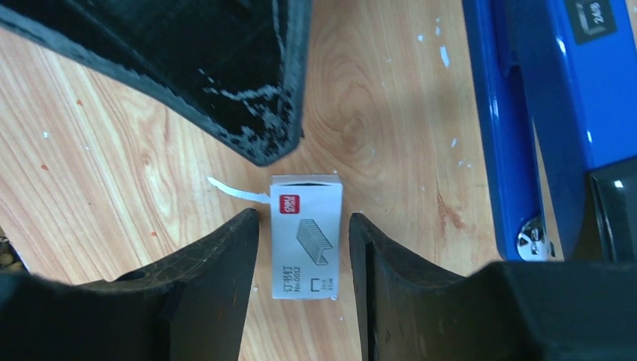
What's the distance from my viewpoint to the blue stapler @ (518,113), in millimeters? Answer in JSON.
=> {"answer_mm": 136}
Checking: how far is the white paper strip @ (233,192) from my camera right now, in millimeters? Answer in JSON.
=> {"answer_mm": 147}
So how much further back is the spot at pixel (252,338) than the spot at pixel (593,202), then, in millimeters? Answer in JSON.
=> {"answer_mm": 68}
Quick check: how far is the white paper strip @ (233,192) from the spot at pixel (536,259), in millimeters? Answer in JSON.
=> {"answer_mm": 156}
How far into the scene is the spot at pixel (536,93), counting from the camera, in millimeters? Answer in JSON.
=> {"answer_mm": 113}
Give me the depth of the spot at pixel (226,137). Answer in millimeters. Answer in JSON.
=> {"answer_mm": 60}
I need to know which of the spot at pixel (608,290) and the spot at pixel (319,273) is farther from the camera. Answer in JSON.
=> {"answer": "spot at pixel (319,273)"}
